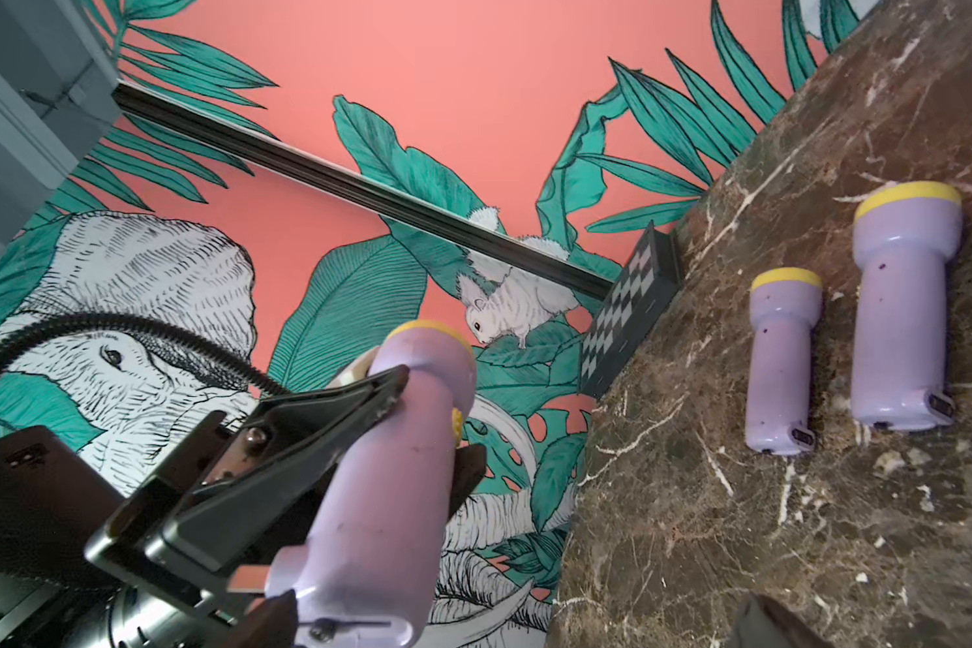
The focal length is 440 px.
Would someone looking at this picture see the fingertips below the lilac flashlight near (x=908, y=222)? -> yes
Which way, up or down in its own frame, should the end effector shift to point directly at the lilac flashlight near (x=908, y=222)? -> up
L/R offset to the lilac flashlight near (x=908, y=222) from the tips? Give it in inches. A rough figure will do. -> right by 8in
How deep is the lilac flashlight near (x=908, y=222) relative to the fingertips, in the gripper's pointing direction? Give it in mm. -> 178mm
